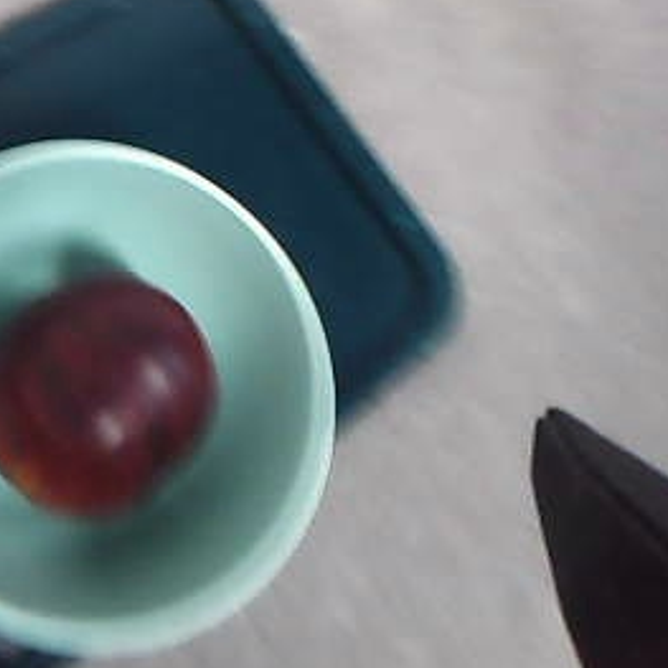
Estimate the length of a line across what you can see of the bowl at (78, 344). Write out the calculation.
Physical span ≈ 12.8 cm
Endpoints: (18, 149), (171, 644)
Span in pixels = √((171 − 18)² + (644 − 149)²) = 518 px
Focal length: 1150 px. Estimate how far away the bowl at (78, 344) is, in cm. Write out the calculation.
Distance = focal length × physical span ÷ span in pixels = 1150 × 12.8 ÷ 518 = 28.4 cm
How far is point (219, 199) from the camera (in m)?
0.32
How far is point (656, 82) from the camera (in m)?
0.46
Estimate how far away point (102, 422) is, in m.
0.29
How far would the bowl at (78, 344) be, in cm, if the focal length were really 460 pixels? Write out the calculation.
Distance = focal length × physical span ÷ span in pixels = 460 × 12.8 ÷ 518 = 11.4 cm
